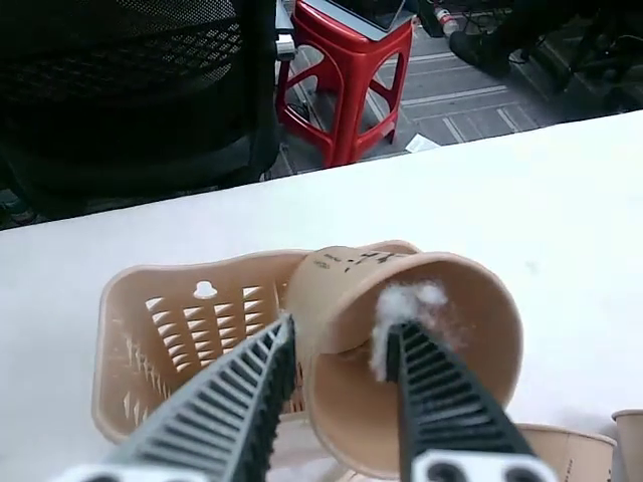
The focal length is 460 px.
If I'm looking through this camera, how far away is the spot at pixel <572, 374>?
14.9 inches
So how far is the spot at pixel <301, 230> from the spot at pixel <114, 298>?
8.2 inches
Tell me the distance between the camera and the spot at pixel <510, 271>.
16.3 inches
